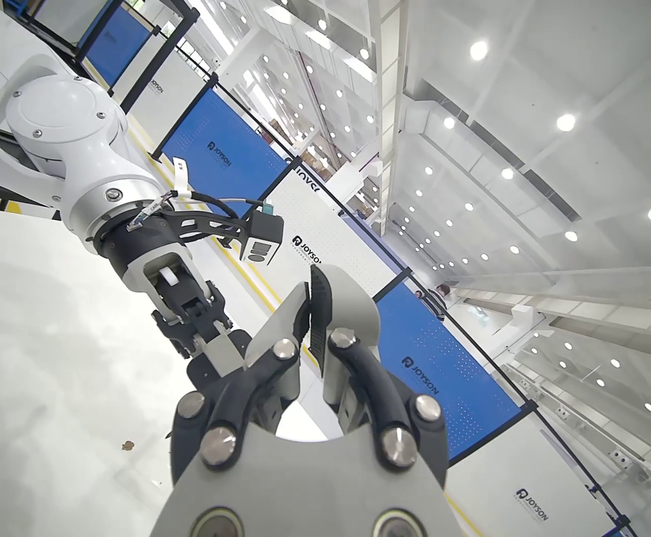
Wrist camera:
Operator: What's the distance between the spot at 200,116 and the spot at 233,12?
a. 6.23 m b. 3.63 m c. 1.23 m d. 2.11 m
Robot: b.
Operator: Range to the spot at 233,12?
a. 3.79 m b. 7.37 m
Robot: a.
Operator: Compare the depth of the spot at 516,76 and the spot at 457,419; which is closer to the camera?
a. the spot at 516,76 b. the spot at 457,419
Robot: b.
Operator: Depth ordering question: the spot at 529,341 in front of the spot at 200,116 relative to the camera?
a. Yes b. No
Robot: b.
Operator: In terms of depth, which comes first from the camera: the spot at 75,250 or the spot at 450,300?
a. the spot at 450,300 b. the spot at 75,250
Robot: b.
